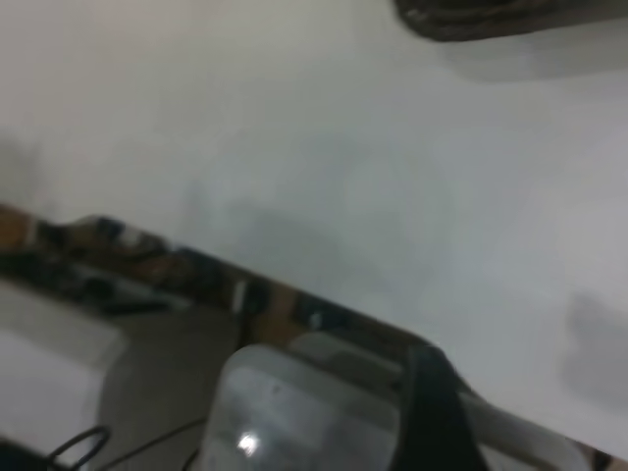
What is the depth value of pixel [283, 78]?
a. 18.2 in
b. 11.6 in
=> a
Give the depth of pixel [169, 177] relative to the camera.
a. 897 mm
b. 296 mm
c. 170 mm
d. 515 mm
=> d
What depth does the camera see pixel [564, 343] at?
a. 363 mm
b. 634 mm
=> a
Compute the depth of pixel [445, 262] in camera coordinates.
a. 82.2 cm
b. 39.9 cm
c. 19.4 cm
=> b
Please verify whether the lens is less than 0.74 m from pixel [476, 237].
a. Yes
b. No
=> a
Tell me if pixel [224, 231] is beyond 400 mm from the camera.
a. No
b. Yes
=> b
